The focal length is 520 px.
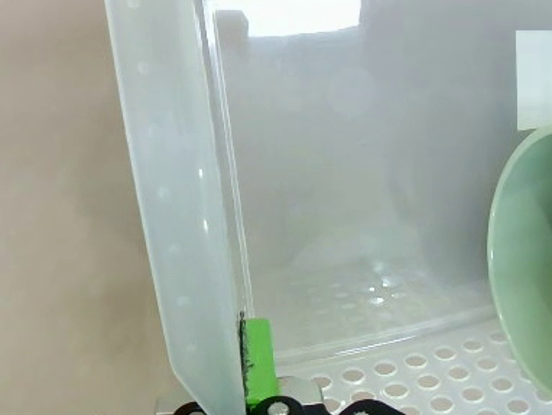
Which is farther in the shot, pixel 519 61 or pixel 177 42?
pixel 519 61

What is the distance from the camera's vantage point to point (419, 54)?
183 millimetres

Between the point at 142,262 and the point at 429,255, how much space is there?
0.113 meters

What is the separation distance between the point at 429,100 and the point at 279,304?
0.098m

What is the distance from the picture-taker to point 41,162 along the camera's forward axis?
174 mm

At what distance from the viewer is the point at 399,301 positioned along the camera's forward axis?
0.206 metres

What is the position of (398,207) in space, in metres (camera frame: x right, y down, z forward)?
(0.048, 0.000, 0.201)

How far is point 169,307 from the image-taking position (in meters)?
0.094

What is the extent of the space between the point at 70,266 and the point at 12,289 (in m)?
0.028

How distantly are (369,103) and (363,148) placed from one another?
1.7 centimetres

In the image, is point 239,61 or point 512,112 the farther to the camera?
point 512,112

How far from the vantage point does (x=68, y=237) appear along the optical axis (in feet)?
0.603

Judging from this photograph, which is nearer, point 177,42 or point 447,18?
point 177,42

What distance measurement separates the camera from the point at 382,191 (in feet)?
0.649

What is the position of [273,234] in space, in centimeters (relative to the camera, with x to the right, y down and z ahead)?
(-0.1, 1.0, 19.5)

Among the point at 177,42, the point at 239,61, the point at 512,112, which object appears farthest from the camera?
the point at 512,112

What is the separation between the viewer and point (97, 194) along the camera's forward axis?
180 mm

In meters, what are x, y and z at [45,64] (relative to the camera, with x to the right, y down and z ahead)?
(-0.079, -0.050, 0.164)

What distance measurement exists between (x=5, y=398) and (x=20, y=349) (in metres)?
0.031

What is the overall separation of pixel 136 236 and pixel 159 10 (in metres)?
0.119

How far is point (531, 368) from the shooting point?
17.2cm

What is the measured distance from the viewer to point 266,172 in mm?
187

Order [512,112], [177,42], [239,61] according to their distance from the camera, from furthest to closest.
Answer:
[512,112] > [239,61] > [177,42]
